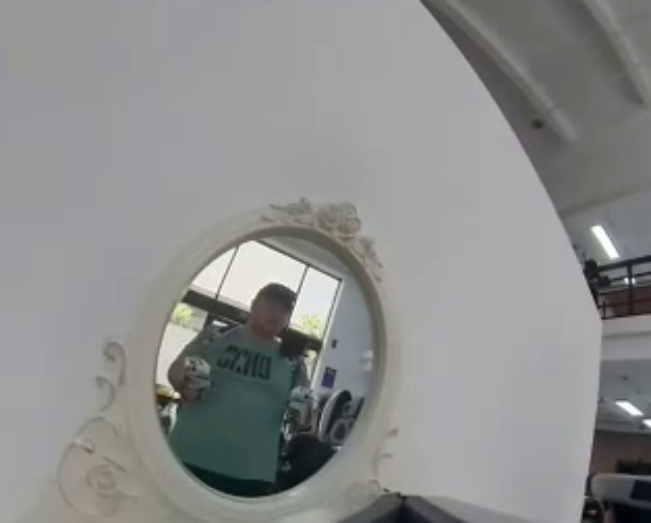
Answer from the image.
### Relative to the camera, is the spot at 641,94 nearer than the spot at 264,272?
No

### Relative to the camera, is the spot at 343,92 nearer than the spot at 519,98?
Yes

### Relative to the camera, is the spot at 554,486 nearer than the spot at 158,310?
No

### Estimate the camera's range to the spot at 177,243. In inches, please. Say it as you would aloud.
Twenty-three inches

